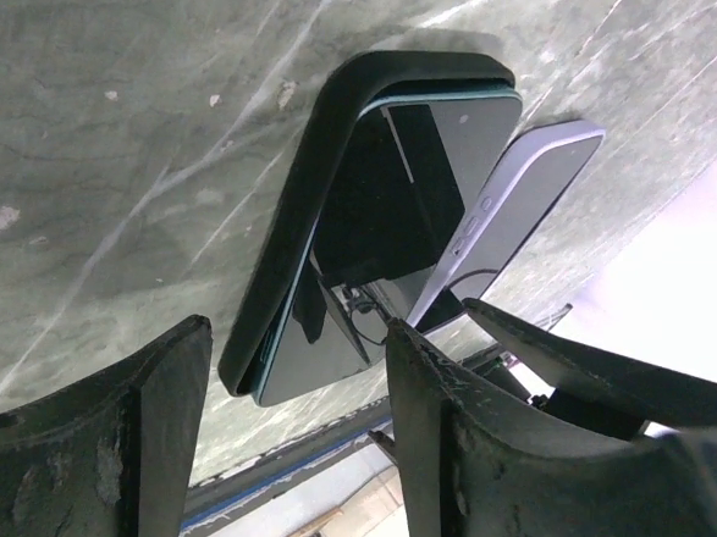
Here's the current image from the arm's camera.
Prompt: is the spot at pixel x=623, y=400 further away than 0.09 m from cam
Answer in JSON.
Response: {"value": true}

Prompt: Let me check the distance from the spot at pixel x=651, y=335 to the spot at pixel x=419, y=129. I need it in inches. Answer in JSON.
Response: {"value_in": 31.0}

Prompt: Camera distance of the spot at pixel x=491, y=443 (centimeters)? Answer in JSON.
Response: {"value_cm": 6.6}

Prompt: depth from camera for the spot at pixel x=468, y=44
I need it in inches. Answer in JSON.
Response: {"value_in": 6.3}

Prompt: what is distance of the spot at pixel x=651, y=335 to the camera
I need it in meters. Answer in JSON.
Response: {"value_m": 0.808}

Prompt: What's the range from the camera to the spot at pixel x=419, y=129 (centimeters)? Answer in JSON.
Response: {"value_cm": 15.1}

